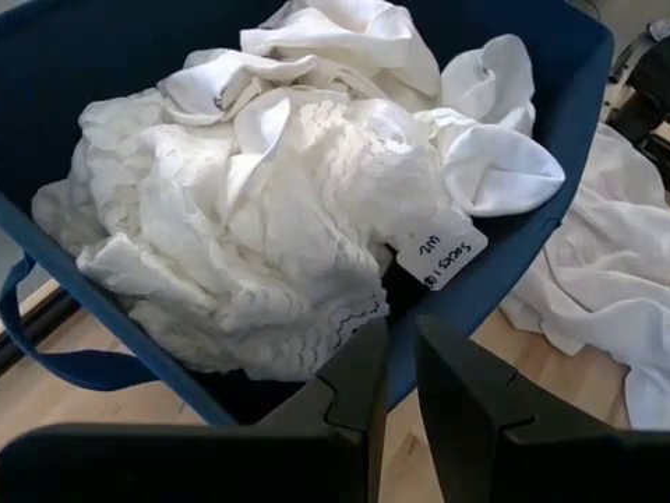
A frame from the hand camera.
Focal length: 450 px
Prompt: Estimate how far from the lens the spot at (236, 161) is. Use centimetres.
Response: Around 26.0 cm.

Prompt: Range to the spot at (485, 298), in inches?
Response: Around 9.1 in.

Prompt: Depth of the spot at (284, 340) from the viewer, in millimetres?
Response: Around 291 mm.

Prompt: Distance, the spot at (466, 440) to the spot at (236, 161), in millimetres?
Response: Around 222 mm.

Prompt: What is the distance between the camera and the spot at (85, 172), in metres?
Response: Around 0.273 m.

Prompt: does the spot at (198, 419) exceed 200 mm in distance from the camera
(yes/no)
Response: Yes.

